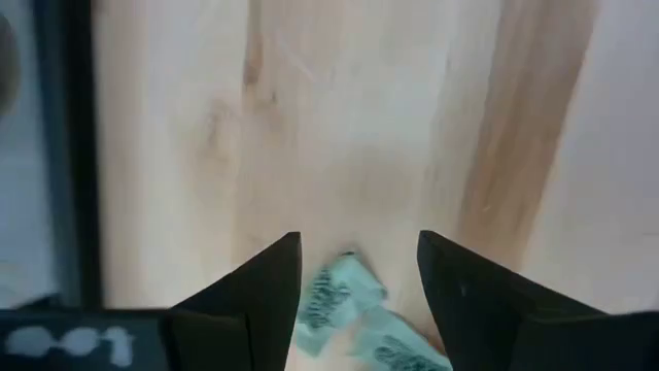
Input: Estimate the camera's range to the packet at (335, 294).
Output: About 15.2 cm.
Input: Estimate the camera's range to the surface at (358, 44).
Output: About 13.2 cm.
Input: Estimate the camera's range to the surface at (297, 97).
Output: About 14.4 cm.
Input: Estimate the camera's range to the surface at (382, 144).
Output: About 13.6 cm.
